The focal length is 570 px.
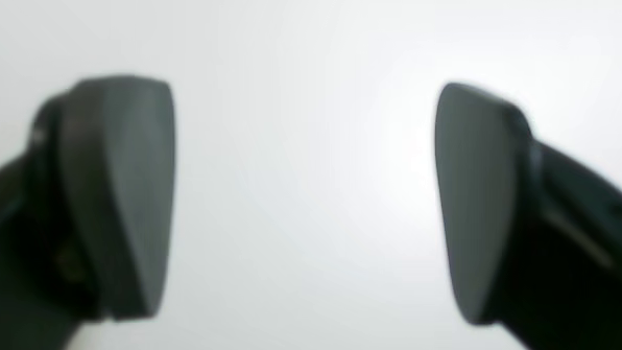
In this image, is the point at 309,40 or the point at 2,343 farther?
the point at 309,40

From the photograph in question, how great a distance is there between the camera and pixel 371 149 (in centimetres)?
22.3

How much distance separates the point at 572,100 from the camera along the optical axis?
260mm

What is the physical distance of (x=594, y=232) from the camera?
2.78 inches

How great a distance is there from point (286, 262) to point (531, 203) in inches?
5.34

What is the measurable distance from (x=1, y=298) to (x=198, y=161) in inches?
5.19

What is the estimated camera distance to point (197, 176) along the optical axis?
200 mm

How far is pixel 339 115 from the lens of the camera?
221 mm

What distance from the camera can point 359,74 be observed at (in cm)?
22.7

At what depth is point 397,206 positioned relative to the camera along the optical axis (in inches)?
8.73

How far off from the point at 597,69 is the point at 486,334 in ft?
0.449

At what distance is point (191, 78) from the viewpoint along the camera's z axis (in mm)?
206

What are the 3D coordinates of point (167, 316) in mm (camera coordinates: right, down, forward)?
(-47, 46, 188)

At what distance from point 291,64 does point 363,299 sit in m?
0.092

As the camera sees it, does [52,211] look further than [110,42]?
No

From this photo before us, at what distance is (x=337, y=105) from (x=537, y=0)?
11.7 centimetres

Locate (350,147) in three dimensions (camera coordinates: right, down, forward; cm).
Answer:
(1.5, -1.1, 22.0)

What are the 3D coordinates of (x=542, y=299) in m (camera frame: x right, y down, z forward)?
(0.032, 0.017, 0.079)

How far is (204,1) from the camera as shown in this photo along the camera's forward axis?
213mm

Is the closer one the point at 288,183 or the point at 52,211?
the point at 52,211

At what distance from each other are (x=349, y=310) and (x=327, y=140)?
0.063 metres
